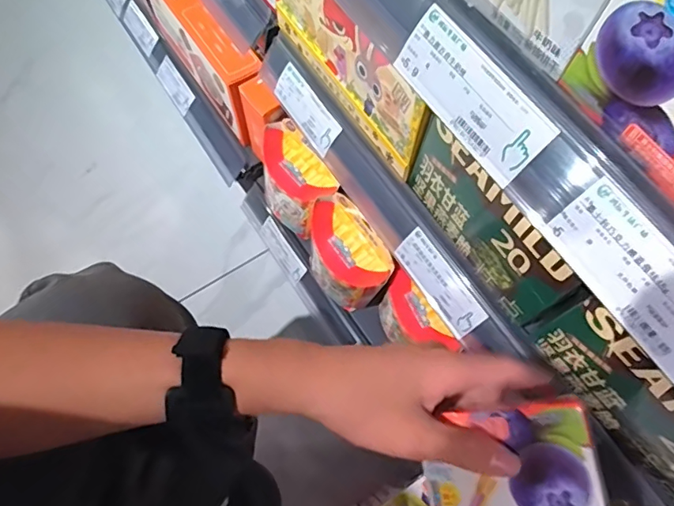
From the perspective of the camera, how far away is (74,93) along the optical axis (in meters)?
0.95

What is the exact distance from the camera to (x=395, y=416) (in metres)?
0.27

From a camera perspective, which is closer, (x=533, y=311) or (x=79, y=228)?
(x=533, y=311)

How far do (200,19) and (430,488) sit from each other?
598mm

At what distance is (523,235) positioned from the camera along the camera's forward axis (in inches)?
12.59

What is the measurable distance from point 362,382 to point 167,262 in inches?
25.27

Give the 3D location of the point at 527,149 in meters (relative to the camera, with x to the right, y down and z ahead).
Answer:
(0.091, -0.049, 0.240)

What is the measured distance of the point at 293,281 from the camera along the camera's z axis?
67.8cm

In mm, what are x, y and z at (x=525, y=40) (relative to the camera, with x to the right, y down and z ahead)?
(89, -100, 237)

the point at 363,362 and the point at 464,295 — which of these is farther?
the point at 464,295

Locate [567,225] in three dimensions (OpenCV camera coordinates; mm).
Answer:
(108, -13, 235)

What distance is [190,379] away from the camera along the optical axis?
0.896 feet

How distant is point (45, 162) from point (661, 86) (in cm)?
93.6

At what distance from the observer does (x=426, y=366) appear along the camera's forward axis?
10.99 inches

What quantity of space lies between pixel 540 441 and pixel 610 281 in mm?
96

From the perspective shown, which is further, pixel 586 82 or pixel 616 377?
pixel 616 377

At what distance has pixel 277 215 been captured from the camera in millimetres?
644

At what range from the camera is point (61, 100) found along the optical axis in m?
0.95

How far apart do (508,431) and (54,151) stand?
893 mm

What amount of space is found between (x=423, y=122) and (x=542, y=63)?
13.5cm

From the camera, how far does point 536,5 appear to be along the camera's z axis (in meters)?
0.22

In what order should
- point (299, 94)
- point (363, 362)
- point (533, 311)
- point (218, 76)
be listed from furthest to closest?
1. point (218, 76)
2. point (299, 94)
3. point (533, 311)
4. point (363, 362)

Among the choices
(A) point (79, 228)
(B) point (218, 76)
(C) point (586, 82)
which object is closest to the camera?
(C) point (586, 82)
